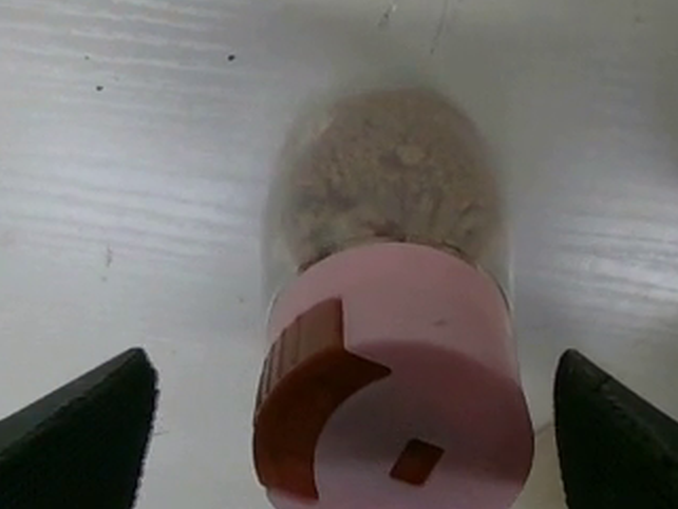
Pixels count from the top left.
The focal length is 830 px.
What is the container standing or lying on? It is on a pale, whitish surface with faint streaks.
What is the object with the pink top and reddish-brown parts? It looks like a clear container or shaker with a lid, holding a brownish, crumbly substance.
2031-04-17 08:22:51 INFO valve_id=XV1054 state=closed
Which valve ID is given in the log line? XV1054
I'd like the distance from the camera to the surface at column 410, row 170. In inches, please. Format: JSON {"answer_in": 8.7}
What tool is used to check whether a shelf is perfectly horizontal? A spirit level
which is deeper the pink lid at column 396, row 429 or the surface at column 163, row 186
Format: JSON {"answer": "surface at column 163, row 186"}
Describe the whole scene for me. A clear container with a pink and reddish-brown lid is seen from above, with something brownish and crumbly inside. It is on a pale surface marked with a few small dark specks. Two dark gripper fingers reach in from the lower left and lower right.
